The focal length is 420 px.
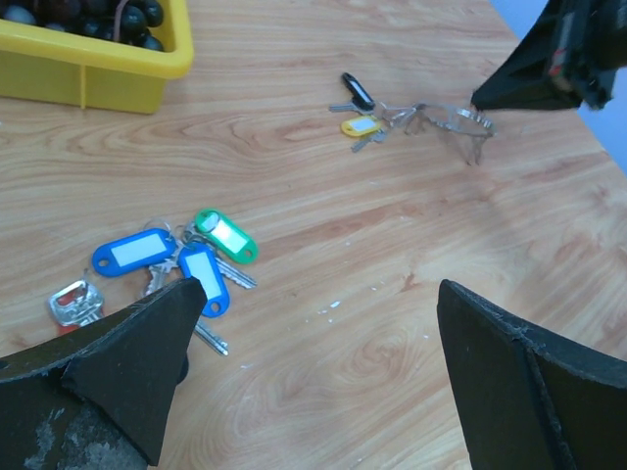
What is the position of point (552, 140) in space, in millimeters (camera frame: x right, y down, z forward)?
(330, -131, 578)

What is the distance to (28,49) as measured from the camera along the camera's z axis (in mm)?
229

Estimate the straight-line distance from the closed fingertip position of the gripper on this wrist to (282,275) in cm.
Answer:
14.7

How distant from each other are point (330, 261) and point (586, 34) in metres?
0.25

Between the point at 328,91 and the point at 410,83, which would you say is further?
the point at 410,83

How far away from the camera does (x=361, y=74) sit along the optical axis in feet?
1.49

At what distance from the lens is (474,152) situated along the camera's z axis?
1.564ft

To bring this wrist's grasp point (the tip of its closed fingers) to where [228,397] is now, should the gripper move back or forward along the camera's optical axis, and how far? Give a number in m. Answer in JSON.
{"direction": "forward", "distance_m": 0.092}

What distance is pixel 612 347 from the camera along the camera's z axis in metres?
0.42

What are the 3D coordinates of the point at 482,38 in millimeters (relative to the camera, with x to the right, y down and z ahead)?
(258, -299, 641)

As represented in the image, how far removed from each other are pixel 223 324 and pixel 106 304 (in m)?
0.07

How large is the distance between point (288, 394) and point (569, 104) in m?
0.31

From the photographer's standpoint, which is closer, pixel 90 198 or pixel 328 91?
pixel 90 198

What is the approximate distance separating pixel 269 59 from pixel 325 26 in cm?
10.7

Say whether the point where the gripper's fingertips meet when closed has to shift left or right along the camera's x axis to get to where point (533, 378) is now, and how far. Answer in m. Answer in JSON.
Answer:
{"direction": "right", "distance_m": 0.043}

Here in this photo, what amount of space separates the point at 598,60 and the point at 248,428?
0.36 m

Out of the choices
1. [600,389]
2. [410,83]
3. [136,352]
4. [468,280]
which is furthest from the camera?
[410,83]

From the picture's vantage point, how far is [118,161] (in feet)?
0.93

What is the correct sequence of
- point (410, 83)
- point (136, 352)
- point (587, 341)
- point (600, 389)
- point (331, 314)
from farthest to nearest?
point (410, 83) → point (587, 341) → point (331, 314) → point (136, 352) → point (600, 389)

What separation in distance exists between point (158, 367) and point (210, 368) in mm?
135

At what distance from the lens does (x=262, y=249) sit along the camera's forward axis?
0.30 metres

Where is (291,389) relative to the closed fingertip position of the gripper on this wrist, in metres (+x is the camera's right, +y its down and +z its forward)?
(-0.014, 0.076, 0.109)

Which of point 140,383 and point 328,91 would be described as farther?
point 328,91

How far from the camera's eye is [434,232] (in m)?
0.38

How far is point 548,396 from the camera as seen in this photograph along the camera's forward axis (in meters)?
0.08

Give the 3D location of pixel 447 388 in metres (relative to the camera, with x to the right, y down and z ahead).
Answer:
(0.098, 0.112, 0.307)

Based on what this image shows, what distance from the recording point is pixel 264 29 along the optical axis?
418mm
